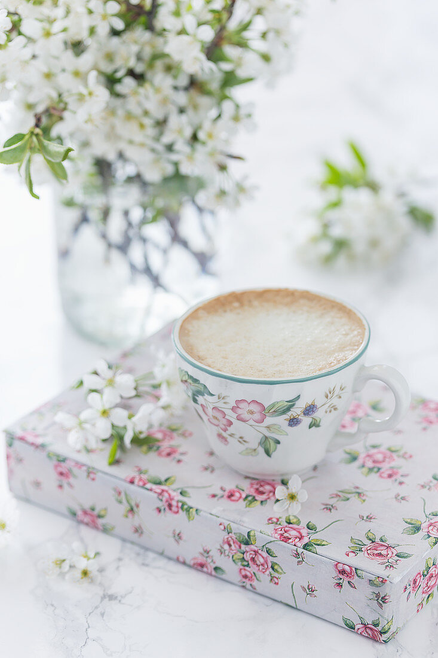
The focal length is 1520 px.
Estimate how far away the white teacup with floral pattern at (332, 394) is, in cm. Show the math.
Opposite edges: (187, 394), (410, 394)
Real span ≈ 10.3 cm
Span in pixels = 410 − 187 = 223 px
Depth = focal length × real span ÷ span in pixels = 1520 × 10.3 ÷ 223 = 70.2 cm
